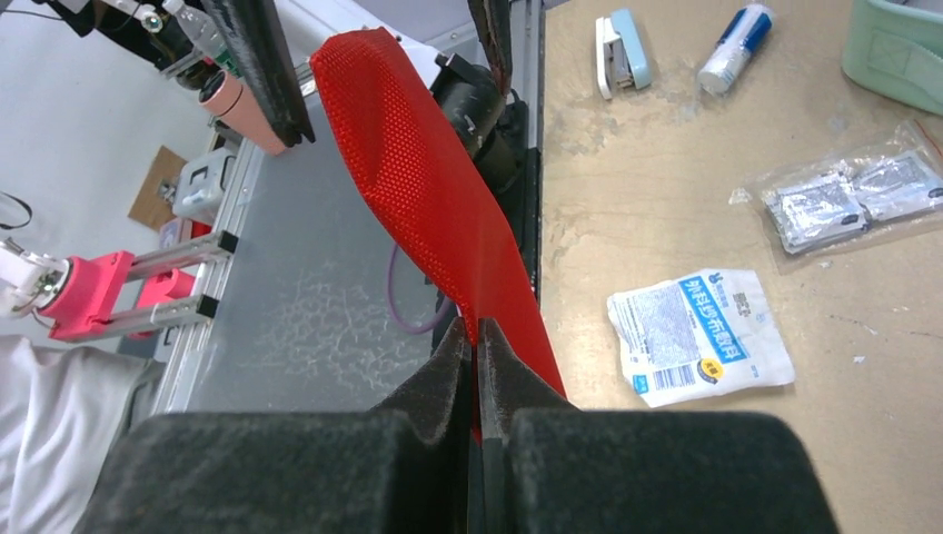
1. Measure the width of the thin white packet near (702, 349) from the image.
Approx. 10.9 cm
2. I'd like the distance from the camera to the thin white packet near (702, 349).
Approx. 35.4 cm
